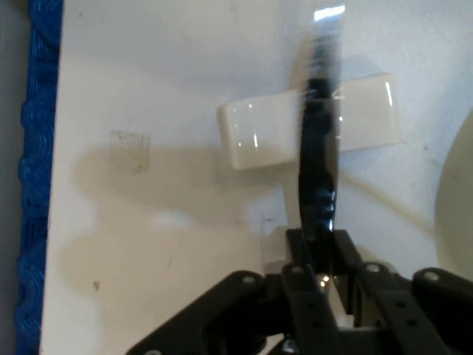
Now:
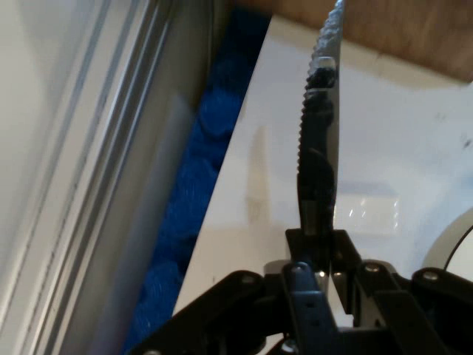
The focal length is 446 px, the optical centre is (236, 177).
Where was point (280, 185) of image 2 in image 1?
[176, 100]
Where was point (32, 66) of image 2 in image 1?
out of view
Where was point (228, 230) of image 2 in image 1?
[101, 199]
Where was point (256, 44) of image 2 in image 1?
out of view
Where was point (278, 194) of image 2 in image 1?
[177, 117]
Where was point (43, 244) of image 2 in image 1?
out of view
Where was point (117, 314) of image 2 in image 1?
out of view
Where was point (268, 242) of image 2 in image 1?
[177, 205]
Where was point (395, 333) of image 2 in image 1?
on the gripper
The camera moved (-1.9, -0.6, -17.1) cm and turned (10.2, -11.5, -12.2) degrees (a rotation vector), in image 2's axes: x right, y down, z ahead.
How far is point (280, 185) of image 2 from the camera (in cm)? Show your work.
In image 1: (176, 100)
Lens distortion: small
Without the rotation = (176, 100) rotated by (-10.2, 11.5, 12.2) degrees = (275, 179)
Shift in y = 179 − 185 = -6 px, too small to triangulate
Depth ≈ 39.1 cm
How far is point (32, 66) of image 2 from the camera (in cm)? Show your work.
In image 1: out of view, so can't triangulate
Depth ≈ 44.5 cm
